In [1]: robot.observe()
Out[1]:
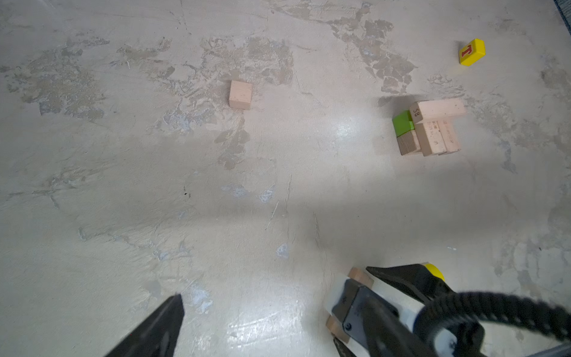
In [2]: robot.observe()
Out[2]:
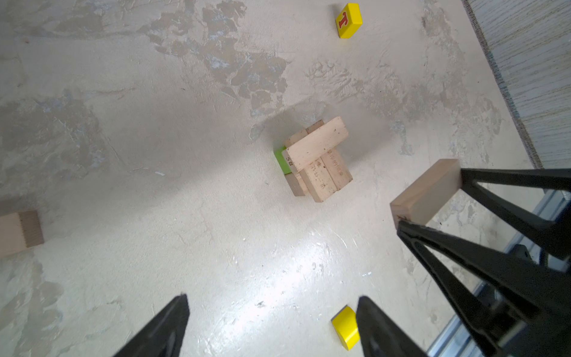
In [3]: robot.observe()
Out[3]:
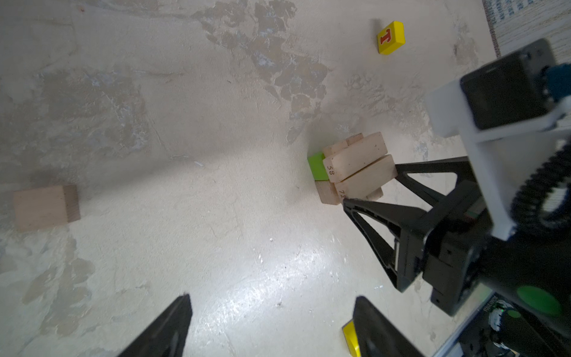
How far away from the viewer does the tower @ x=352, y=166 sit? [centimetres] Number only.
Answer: 21.5
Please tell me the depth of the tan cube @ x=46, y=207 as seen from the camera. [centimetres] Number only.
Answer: 14.3
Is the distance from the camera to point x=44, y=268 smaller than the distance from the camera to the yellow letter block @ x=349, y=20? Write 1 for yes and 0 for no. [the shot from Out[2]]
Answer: 1
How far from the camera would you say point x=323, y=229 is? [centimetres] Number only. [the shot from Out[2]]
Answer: 27.2
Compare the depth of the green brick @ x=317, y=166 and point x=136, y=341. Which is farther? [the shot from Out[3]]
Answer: green brick @ x=317, y=166
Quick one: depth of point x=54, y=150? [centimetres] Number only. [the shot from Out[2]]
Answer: 17.5
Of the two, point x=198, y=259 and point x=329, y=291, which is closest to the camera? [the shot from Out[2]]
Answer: point x=198, y=259
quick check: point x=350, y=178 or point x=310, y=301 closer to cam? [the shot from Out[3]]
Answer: point x=350, y=178
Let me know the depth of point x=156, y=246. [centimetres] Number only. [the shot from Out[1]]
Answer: 23.4
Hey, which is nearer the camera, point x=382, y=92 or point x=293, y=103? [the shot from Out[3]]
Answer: point x=293, y=103
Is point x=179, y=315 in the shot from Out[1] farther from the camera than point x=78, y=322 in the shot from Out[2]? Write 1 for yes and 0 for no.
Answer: 0
